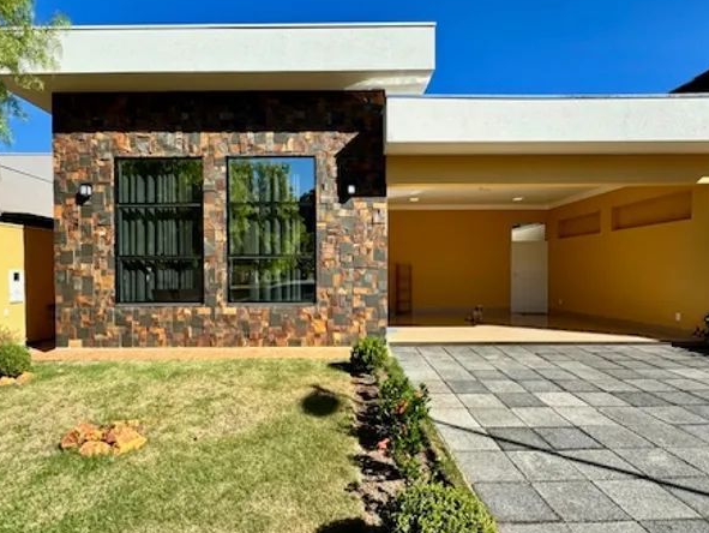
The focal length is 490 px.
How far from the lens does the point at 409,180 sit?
8477mm

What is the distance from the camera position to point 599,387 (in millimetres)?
6153

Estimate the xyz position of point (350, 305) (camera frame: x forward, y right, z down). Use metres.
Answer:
(8.19, -0.08, 0.65)

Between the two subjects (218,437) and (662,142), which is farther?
(662,142)

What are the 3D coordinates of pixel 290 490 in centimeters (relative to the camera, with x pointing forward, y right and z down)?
(346, -46, 159)

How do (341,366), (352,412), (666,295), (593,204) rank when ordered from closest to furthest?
1. (352,412)
2. (341,366)
3. (666,295)
4. (593,204)

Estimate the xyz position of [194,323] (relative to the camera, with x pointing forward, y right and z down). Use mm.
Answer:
(8064, -2662, 949)

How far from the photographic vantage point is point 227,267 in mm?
8126

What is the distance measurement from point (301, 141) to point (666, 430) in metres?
6.20

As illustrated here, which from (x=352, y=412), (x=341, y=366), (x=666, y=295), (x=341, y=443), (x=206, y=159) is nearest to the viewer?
(x=341, y=443)

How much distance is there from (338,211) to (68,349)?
4.99m

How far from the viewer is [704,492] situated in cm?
346

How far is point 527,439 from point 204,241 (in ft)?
18.9

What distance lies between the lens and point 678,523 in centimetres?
304

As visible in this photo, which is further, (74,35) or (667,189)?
(667,189)

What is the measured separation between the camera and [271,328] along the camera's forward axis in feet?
26.6

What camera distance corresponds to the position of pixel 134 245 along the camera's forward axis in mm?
8104

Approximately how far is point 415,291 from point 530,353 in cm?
613

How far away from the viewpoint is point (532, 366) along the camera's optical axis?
7.23 m

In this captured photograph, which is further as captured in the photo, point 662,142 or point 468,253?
point 468,253

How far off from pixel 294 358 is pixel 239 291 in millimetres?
1689

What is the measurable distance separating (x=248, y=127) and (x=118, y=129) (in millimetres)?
2147

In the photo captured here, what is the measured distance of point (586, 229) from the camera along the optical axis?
1307 cm
